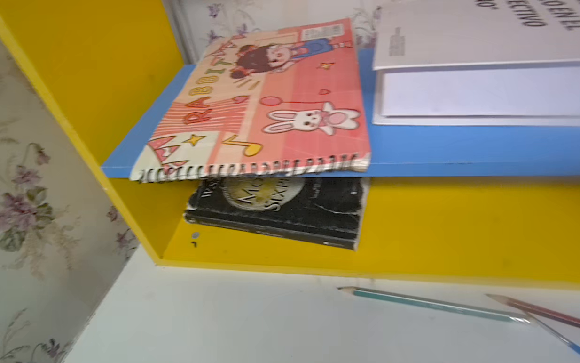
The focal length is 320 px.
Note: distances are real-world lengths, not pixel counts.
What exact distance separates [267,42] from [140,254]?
301 mm

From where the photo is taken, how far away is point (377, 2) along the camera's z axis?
447mm

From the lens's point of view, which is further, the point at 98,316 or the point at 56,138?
the point at 56,138

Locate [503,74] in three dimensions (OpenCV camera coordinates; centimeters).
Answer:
(14.9, -6.9, 22.7)

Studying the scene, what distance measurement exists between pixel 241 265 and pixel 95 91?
21.1 cm

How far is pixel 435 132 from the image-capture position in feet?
0.826

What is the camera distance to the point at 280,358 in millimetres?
281

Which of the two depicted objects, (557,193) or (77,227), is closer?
(557,193)

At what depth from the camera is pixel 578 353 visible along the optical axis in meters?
0.251

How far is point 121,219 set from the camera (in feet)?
1.475

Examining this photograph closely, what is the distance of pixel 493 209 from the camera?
35.3 centimetres

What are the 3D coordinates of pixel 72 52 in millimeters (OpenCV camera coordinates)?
(-174, -95, 258)

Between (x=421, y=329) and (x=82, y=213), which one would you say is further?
(x=82, y=213)

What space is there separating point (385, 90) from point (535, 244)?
0.220m

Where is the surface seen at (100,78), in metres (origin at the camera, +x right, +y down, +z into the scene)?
(-0.168, -0.085, 0.286)

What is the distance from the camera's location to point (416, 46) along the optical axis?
258 mm

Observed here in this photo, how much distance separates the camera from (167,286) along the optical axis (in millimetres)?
355

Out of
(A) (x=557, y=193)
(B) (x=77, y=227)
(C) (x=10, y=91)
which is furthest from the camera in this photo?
(B) (x=77, y=227)

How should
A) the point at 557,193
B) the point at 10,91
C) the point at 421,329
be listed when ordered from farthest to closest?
the point at 557,193 → the point at 10,91 → the point at 421,329

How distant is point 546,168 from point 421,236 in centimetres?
14.4

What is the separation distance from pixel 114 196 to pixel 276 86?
18.9 cm

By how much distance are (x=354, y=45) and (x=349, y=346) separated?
0.974 ft

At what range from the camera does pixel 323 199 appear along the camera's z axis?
37.7 centimetres
